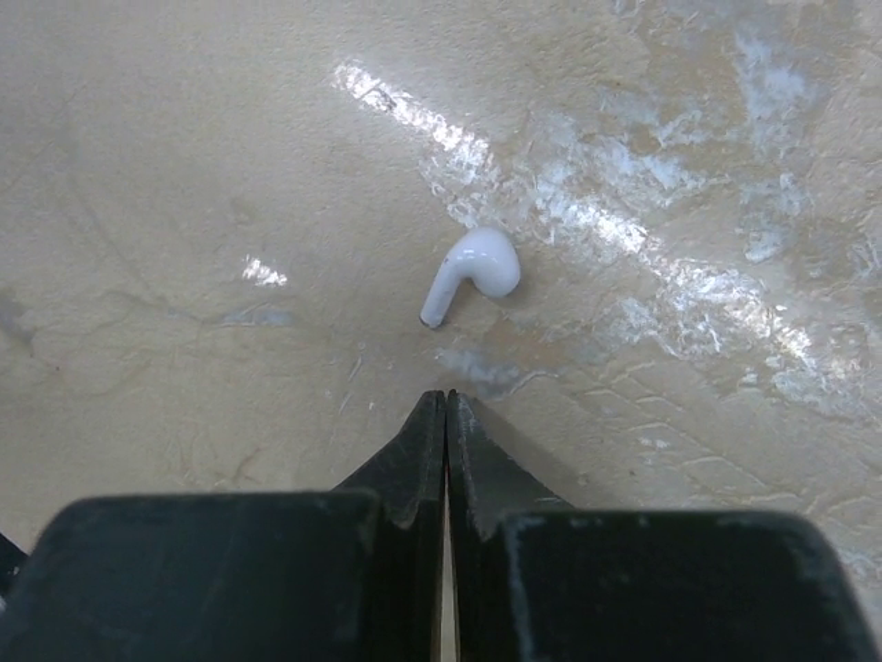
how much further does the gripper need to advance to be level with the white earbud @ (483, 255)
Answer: 2.2 centimeters
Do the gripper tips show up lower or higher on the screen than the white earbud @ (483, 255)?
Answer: lower
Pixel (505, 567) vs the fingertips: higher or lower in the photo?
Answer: lower
